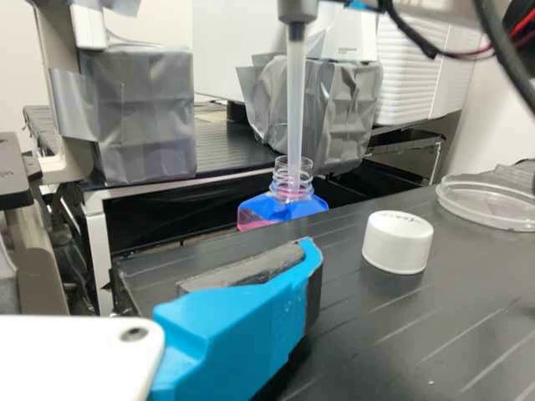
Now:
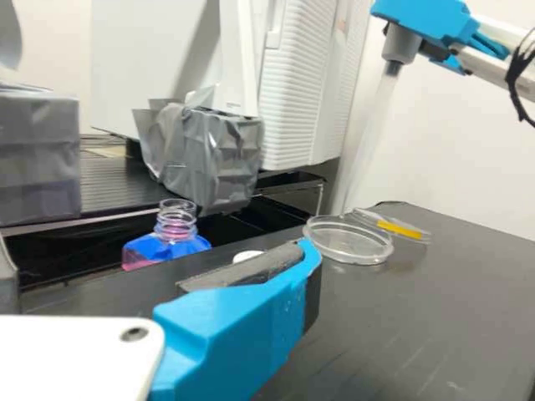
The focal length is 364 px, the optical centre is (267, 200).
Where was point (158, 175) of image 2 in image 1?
[263, 136]
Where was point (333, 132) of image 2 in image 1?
[457, 79]
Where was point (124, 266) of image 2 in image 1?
[239, 226]
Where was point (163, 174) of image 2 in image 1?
[268, 134]
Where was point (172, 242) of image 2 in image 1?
[289, 202]
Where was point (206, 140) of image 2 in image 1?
[317, 92]
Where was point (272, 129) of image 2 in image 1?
[390, 75]
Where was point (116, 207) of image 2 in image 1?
[227, 167]
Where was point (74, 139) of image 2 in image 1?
[189, 95]
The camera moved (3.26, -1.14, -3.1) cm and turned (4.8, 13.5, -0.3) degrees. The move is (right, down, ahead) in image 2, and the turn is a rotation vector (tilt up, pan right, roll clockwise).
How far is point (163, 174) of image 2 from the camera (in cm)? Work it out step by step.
In image 1: (268, 134)
Lens distortion: small
Corrected for the turn = (268, 134) rotated by (-4.8, -13.5, 0.3) degrees = (181, 164)
Disparity in x = 181 − 163 = 18 px
Pixels from centre = 181 − 267 = -86 px
Depth = (focal length × move right − pixels from centre × move ahead) ÷ disparity = (364 × 3.26 − (-86) × (-3.1)) ÷ 18 = (1186.64 − 266.6) ÷ 18 = 920.04 ÷ 18 = 51.1 cm
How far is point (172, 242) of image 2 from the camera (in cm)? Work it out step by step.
In image 1: (289, 202)
Lens distortion: small
Corrected for the turn = (289, 202) rotated by (-4.8, -13.5, 0.3) degrees = (202, 233)
Disparity in x = 202 − 172 = 30 px
Pixels from centre = 202 − 267 = -65 px
Depth = (focal length × move right − pixels from centre × move ahead) ÷ disparity = (364 × 3.26 − (-65) × (-3.1)) ÷ 30 = (1186.64 − 201.5) ÷ 30 = 985.14 ÷ 30 = 32.8 cm
